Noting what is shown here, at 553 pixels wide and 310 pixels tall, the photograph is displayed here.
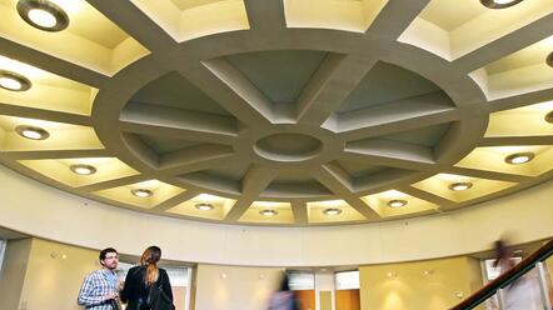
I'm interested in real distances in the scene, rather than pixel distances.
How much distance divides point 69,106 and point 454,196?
875 centimetres

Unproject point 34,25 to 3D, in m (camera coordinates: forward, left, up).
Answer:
(5.37, 2.78, 1.48)

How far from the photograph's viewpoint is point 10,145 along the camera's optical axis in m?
8.52

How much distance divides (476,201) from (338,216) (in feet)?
12.1

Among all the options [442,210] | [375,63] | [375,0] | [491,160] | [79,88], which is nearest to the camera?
[375,0]

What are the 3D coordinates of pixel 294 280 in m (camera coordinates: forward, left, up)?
(13.85, -0.56, -3.86)

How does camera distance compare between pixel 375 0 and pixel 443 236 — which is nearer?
pixel 375 0

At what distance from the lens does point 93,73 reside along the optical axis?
602cm

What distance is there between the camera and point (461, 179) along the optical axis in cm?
1068

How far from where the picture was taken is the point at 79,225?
10.8 m

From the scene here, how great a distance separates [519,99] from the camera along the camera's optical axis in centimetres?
657

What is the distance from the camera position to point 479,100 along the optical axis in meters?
6.65

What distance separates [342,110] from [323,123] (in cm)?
53

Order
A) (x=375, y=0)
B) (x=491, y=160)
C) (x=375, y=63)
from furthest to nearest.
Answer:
(x=491, y=160)
(x=375, y=63)
(x=375, y=0)

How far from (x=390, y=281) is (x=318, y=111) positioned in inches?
280

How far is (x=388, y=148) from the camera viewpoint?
877 cm

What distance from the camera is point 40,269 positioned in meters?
9.82

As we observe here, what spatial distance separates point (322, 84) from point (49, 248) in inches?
292

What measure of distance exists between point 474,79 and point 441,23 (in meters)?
0.99

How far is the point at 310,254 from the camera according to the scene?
1320 cm

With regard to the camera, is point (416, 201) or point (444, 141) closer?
point (444, 141)

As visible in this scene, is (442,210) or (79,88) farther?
(442,210)

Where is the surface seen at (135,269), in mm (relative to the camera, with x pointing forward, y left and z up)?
(4035, 1250, -1022)
